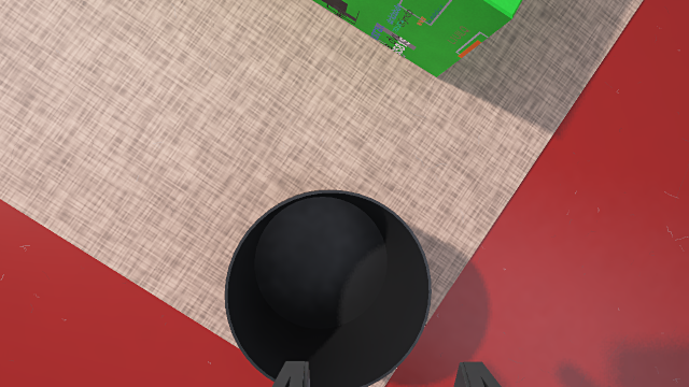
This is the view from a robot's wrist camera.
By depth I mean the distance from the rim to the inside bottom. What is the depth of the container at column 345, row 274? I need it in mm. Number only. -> 58
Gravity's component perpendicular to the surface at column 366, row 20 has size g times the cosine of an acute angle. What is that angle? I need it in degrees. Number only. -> 90
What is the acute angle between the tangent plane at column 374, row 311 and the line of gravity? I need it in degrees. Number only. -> 8
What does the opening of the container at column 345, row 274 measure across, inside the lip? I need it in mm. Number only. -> 74
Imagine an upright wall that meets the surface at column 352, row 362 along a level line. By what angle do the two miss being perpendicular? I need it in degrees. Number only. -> 89
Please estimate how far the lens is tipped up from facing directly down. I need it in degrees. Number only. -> 6
